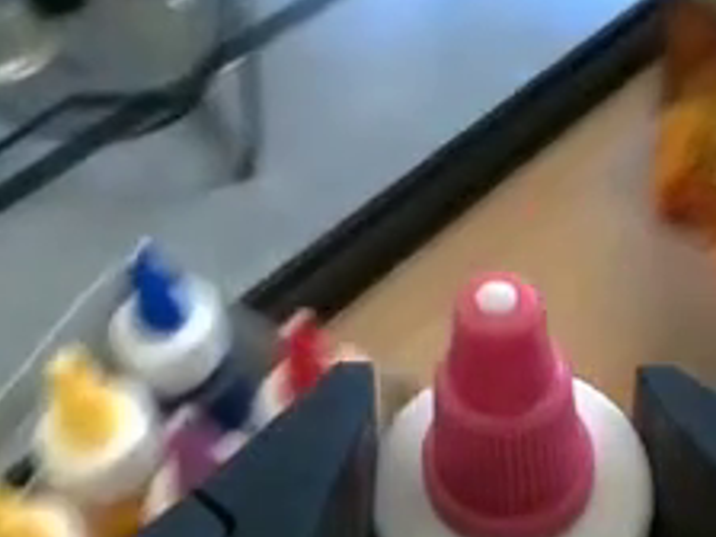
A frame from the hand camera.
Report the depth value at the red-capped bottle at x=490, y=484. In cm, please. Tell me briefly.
Approximately 8.8 cm.
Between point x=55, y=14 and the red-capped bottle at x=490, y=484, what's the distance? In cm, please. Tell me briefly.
Straight line: 166.7 cm.
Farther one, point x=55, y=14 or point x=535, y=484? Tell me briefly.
Point x=55, y=14 is further away.
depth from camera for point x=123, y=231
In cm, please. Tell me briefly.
Approximately 169.5 cm.
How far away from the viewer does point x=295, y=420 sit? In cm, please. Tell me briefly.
Depth: 9.1 cm.
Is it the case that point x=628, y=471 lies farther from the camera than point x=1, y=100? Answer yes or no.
no
